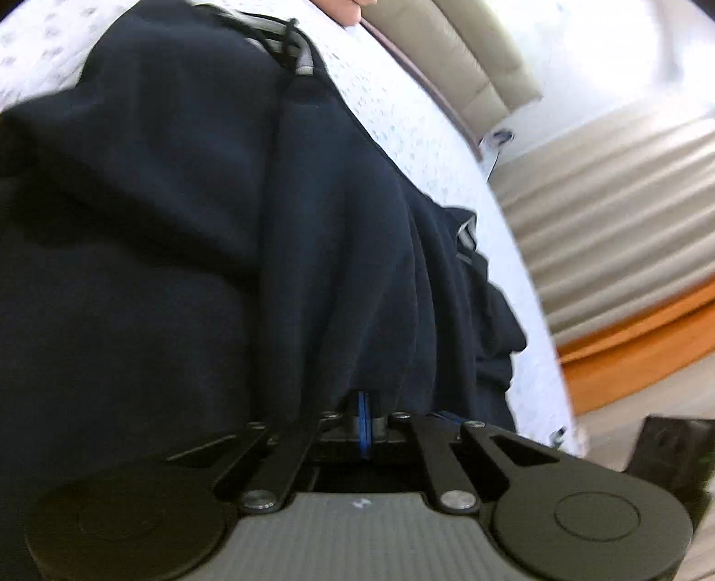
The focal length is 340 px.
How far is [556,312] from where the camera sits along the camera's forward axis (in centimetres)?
163.0

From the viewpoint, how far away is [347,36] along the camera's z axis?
711 millimetres

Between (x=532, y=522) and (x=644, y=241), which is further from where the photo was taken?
(x=644, y=241)

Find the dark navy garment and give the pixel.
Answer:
(186,232)

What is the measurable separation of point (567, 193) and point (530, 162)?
42.1 cm

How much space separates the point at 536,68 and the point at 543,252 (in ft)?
3.956

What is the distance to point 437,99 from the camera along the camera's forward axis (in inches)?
59.64

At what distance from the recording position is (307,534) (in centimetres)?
4.9

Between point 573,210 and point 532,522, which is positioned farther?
point 573,210

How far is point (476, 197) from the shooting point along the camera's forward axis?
0.914 m

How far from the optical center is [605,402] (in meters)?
1.262

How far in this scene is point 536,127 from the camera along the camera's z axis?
1986 millimetres

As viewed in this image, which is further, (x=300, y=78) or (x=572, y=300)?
(x=572, y=300)

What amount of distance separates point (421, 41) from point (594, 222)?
136.1 cm

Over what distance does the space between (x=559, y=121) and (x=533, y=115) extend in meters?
0.225

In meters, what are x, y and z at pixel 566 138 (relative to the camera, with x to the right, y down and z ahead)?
(1.453, -1.104, 1.889)

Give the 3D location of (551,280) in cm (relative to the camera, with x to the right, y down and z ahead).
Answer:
(110.0, -7.5, 170.9)

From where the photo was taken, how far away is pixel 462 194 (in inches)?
27.83
